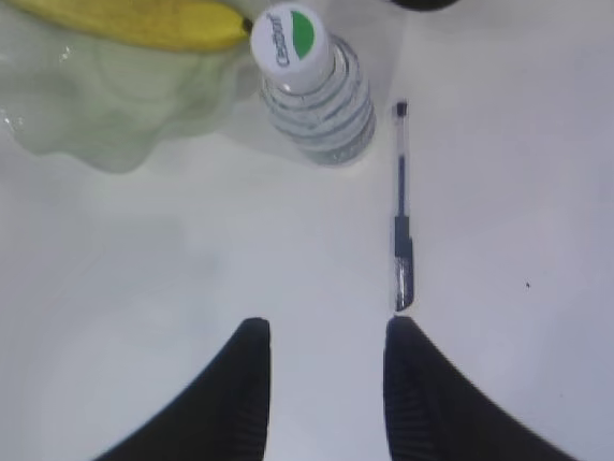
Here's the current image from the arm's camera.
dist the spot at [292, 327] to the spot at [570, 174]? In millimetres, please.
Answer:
Approximately 222 mm.
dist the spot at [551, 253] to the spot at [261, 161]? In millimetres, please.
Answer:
Approximately 215 mm.
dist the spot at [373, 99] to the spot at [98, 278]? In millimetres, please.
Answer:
Approximately 254 mm.
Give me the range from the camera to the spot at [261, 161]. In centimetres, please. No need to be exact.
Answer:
The camera is 40 cm from the spot at [261, 161].
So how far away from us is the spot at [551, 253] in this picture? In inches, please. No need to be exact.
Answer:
Looks like 14 in.
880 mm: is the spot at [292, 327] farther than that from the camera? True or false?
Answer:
false
